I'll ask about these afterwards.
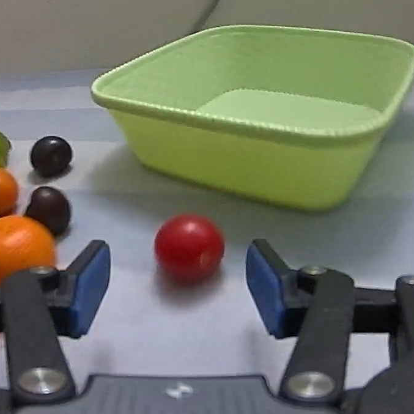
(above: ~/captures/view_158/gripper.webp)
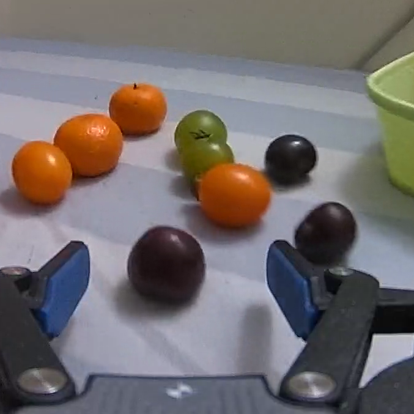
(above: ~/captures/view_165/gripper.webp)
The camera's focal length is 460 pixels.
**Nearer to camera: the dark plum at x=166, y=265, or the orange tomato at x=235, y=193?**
The dark plum

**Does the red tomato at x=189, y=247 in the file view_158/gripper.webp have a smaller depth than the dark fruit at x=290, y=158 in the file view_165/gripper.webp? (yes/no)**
Yes

